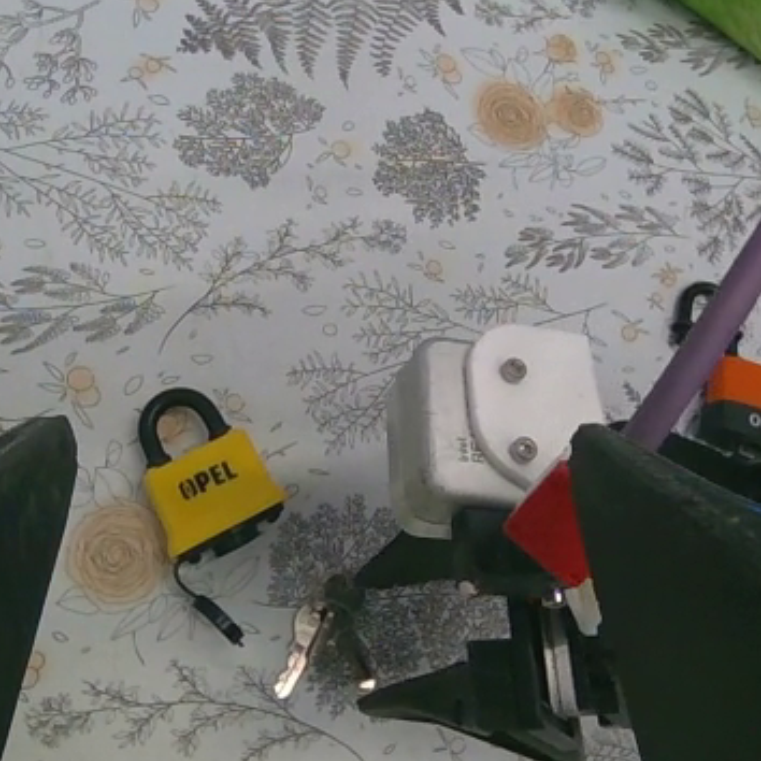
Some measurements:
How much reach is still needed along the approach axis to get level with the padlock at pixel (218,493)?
roughly 0.077m
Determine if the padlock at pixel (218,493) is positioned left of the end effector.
yes
